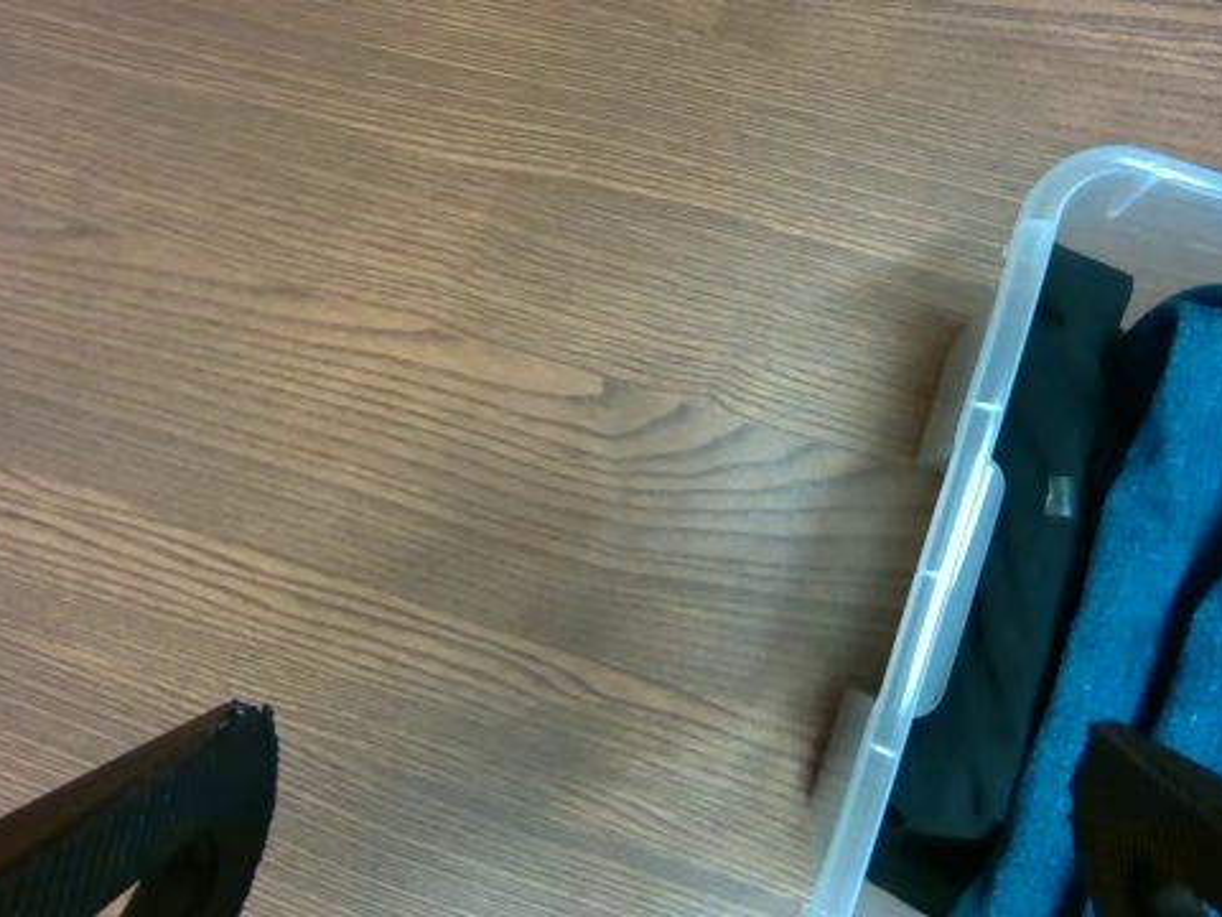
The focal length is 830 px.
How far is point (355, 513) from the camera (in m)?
0.379
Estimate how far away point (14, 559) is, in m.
0.382
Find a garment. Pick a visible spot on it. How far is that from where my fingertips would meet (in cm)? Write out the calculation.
Where the fingertips would meet: pixel (661, 754), depth ≈ 9.5 cm
Garment: pixel (968, 737), depth ≈ 25.1 cm
Forward = object depth - fingertip depth = 25.1 - 9.5 = 15.6 cm
Right of the fingertips ≈ 9.2 cm
Down from the fingertips ≈ 5.0 cm
Total distance = sqrt(forward^2 + right^2 + down^2) = sqrt(15.6^2 + 9.2^2 + 5.0^2) = 18.8 cm
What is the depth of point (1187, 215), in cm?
25.1
